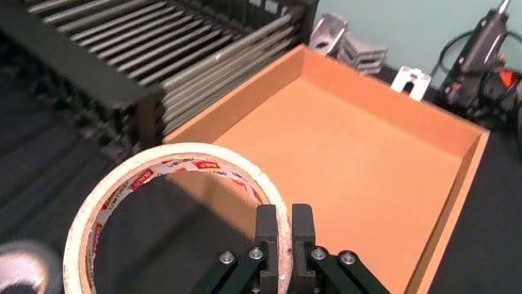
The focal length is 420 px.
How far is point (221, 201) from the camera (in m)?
0.303
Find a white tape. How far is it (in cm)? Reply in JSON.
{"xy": [204, 158], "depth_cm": 19.5}
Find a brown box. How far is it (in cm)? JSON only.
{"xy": [384, 163], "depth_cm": 38.0}
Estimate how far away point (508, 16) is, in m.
0.420
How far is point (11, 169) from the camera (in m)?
0.325
